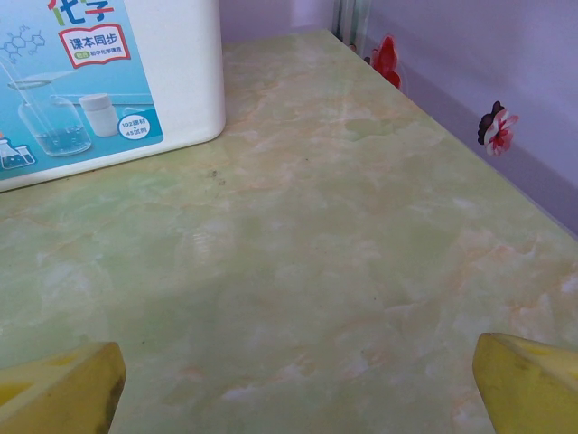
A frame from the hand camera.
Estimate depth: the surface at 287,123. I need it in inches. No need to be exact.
11 inches
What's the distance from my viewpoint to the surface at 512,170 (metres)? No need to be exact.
0.31 metres
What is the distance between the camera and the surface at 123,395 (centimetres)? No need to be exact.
15 centimetres
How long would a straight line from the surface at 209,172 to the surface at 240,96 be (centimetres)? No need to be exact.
11 centimetres
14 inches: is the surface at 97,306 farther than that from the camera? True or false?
false
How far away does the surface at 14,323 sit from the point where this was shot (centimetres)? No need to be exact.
17 centimetres
